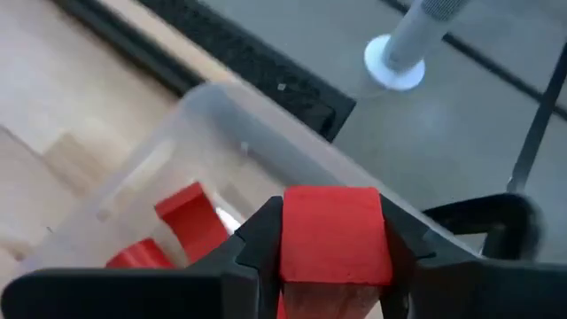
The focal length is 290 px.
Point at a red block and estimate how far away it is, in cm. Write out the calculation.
Pixel: (186, 211)
Endpoints: (175, 233), (214, 210)
Apparent size = sqrt((214 - 175)^2 + (233 - 210)^2) = 45 px
True size ≈ 2.8 cm
Distance = focal length * true size / apparent size = 290 * 2.8 / 45 = 18.0 cm
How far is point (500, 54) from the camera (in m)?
1.53
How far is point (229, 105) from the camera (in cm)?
15.4
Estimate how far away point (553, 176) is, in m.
1.33
